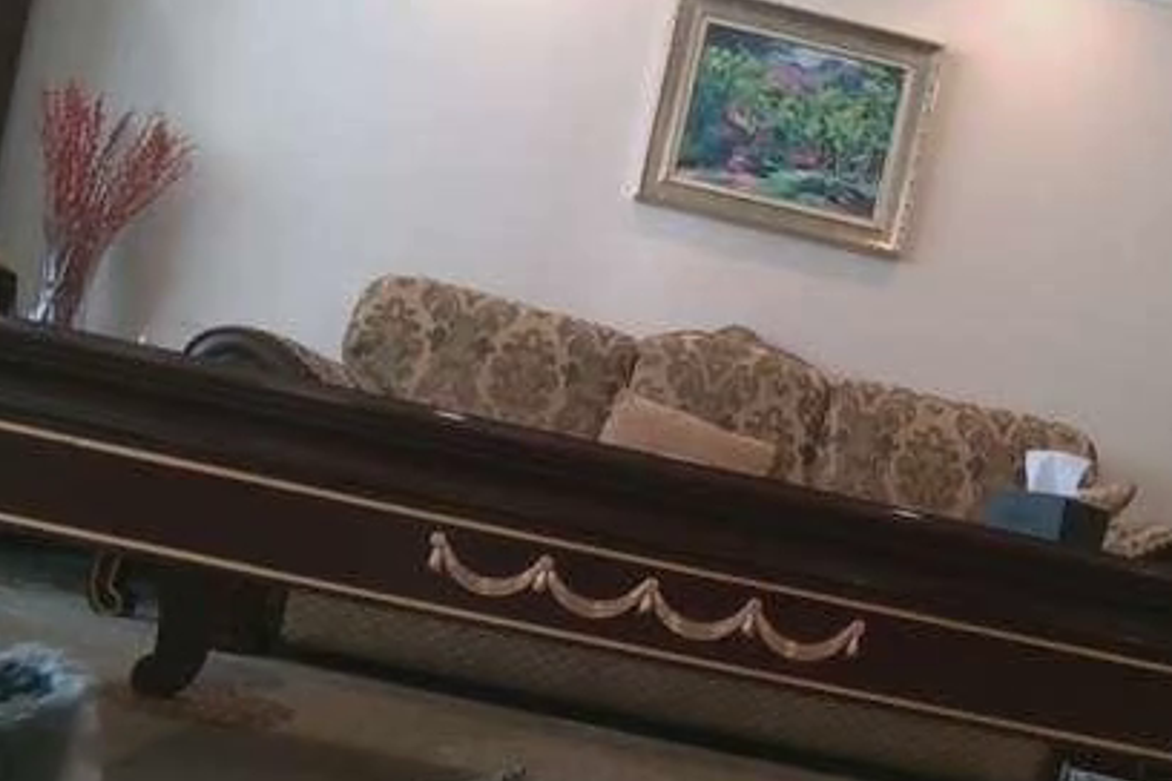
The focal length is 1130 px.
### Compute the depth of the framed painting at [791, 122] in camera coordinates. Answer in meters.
around 3.356 m

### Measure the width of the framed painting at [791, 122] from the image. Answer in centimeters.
around 78.0 cm

